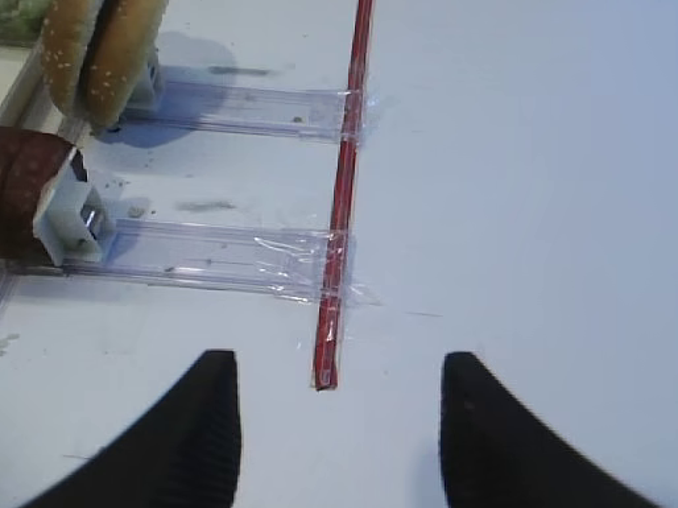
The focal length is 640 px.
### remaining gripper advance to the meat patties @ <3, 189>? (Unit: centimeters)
The remaining forward travel before the fingers are even with the meat patties @ <3, 189> is 14.4 cm.

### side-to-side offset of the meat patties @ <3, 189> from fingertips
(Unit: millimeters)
Relative to the jaws, the side-to-side position of the meat patties @ <3, 189> is 135 mm left.

